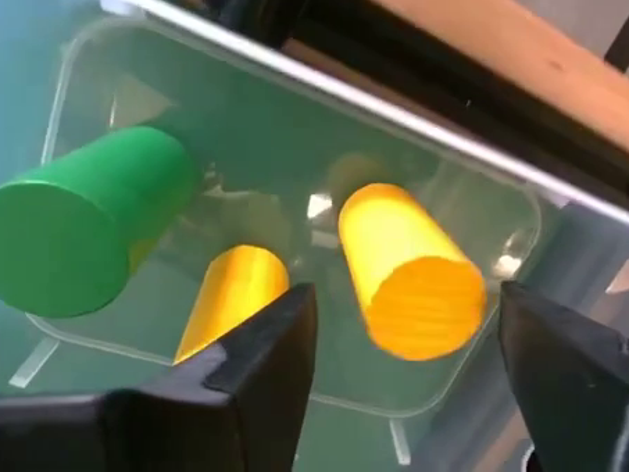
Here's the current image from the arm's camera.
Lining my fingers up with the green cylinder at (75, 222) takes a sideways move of 68mm to the left.
